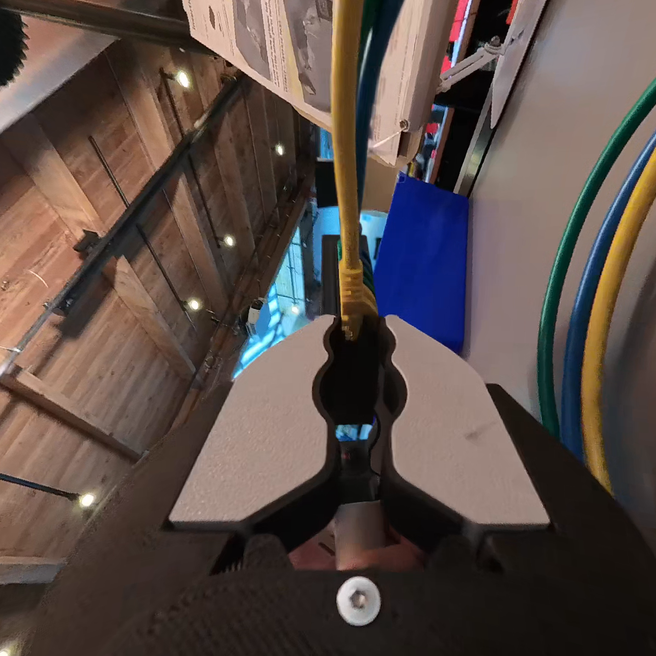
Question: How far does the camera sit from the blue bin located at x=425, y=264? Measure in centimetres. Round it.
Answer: 41 centimetres.

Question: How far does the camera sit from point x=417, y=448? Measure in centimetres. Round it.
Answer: 7 centimetres.

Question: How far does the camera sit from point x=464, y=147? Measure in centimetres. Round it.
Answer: 182 centimetres.

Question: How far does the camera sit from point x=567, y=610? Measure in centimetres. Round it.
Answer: 5 centimetres.

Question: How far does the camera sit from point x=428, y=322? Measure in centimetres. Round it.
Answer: 35 centimetres.

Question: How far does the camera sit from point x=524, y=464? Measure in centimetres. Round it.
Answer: 7 centimetres.

